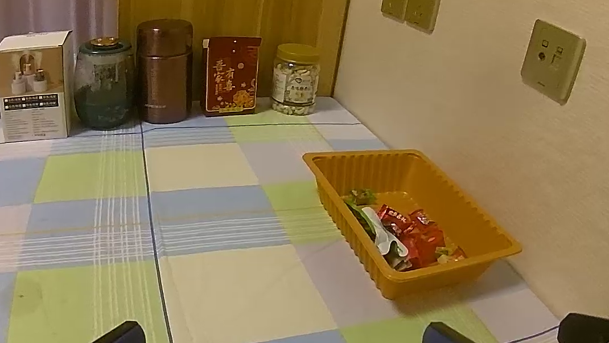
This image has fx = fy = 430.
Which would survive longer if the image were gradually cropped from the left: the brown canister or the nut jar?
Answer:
The nut jar
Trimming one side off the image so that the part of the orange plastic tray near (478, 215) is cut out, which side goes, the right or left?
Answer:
Right
